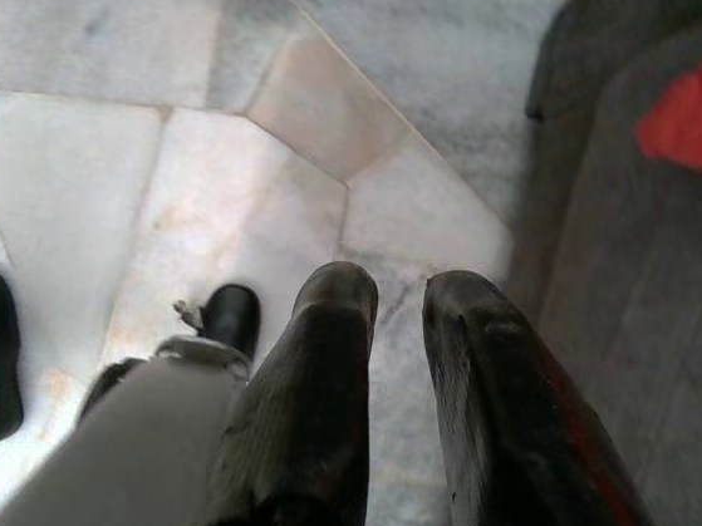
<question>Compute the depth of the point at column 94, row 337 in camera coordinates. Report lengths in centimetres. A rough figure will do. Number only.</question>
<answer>62</answer>
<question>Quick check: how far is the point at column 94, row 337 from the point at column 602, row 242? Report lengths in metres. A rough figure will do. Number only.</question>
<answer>0.57</answer>
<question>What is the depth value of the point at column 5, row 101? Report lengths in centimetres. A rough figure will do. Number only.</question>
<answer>59</answer>
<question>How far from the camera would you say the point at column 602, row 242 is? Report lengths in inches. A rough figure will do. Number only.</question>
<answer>12</answer>
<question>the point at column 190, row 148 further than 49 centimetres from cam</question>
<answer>Yep.</answer>
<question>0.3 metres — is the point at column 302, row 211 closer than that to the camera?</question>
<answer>Nope.</answer>
